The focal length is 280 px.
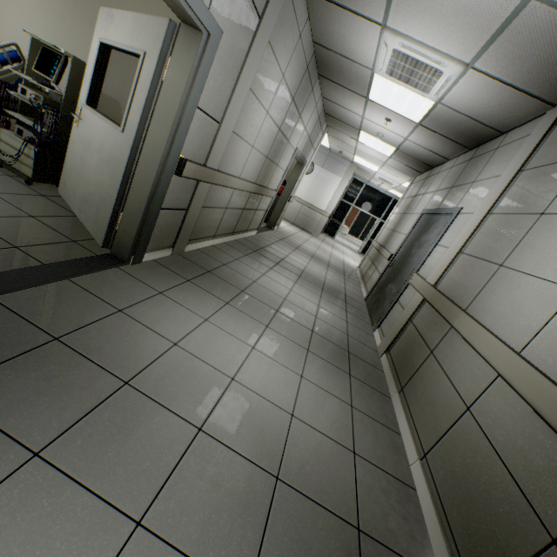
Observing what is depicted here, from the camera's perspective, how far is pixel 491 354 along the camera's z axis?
1.90 m

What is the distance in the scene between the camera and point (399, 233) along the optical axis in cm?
652

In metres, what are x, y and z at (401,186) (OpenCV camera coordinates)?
(4.72, -3.52, 10.68)

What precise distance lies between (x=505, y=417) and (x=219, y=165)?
3.51 metres

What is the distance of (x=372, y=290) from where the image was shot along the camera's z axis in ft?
19.7

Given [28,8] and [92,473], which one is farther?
[28,8]

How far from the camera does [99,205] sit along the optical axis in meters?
2.79

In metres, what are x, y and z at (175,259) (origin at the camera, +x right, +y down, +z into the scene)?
(-1.25, -0.23, 3.38)

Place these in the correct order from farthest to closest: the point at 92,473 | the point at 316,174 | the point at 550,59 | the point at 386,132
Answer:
the point at 316,174 → the point at 386,132 → the point at 550,59 → the point at 92,473

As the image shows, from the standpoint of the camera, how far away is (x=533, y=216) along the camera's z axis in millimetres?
2332

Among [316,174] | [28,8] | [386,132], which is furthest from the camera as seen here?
[316,174]

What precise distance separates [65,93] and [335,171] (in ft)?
32.2

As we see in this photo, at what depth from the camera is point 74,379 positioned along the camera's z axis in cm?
148

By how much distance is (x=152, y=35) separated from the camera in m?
2.28

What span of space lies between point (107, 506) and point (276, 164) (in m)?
5.47

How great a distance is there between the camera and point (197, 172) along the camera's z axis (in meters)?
2.98

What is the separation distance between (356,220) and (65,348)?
2787cm

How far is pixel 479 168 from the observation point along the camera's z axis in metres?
4.02

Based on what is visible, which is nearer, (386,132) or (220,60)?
(220,60)

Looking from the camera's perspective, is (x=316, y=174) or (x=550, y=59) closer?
(x=550, y=59)

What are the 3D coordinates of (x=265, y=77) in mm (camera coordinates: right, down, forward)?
(-152, -2420, 3359)

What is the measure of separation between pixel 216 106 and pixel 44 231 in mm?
2014

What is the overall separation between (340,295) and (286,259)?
4.57ft
